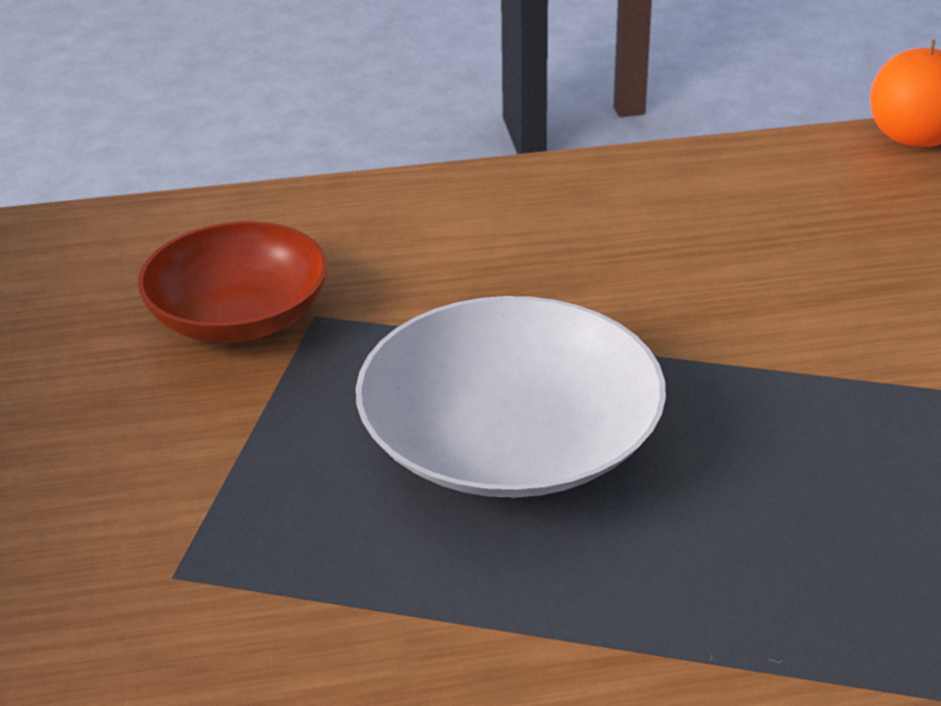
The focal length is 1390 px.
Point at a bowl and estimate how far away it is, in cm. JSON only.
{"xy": [511, 395], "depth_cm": 77.2}
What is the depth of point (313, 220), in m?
0.934
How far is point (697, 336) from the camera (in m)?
0.818
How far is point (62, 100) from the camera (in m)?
3.099
